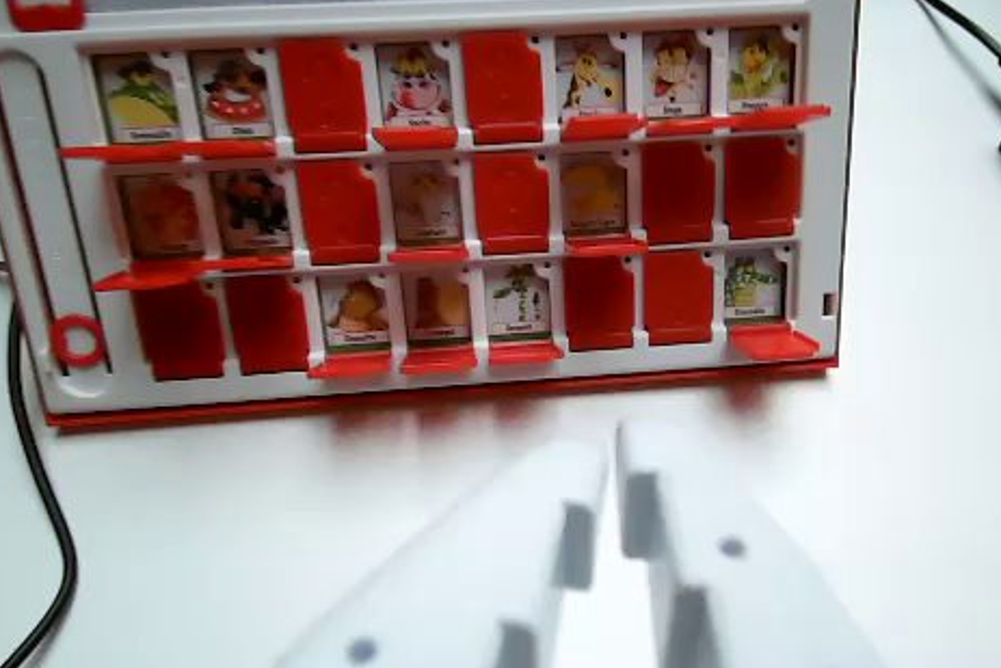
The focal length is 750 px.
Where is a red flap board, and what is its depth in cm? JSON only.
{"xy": [338, 193], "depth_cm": 27.3}
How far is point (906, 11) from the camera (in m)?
0.443
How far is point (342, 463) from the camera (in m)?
0.285
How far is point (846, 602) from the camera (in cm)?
26.1
